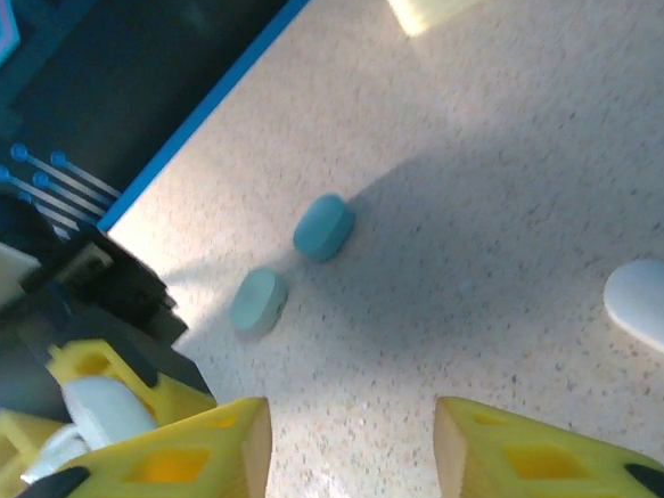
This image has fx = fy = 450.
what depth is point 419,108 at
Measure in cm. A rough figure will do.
The depth is 41cm.
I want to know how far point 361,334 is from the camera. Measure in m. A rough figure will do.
0.34m, roughly.
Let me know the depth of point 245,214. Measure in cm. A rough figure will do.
Depth: 48cm.
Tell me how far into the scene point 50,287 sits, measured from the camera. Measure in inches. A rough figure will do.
Roughly 6in from the viewpoint.
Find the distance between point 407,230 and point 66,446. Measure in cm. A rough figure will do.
Around 28cm.
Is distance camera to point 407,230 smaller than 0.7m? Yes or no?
yes
